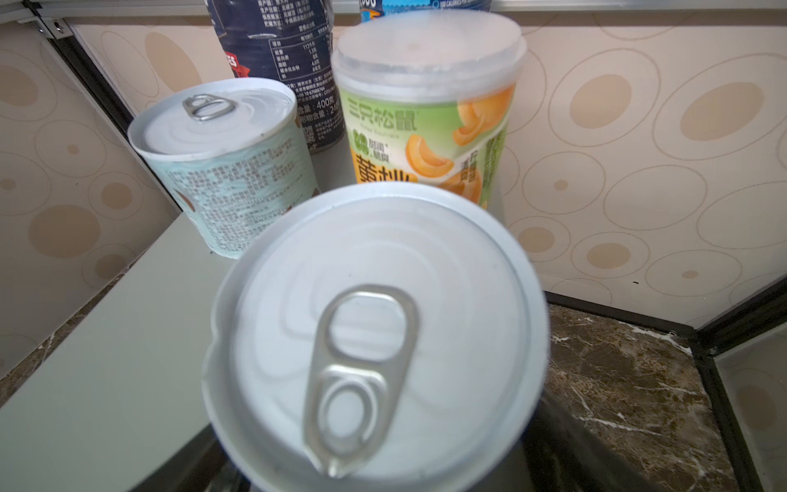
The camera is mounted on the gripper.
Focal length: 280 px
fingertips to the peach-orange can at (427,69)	102 mm
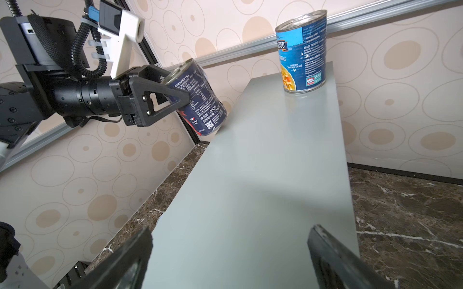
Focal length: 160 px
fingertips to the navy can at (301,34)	297 mm
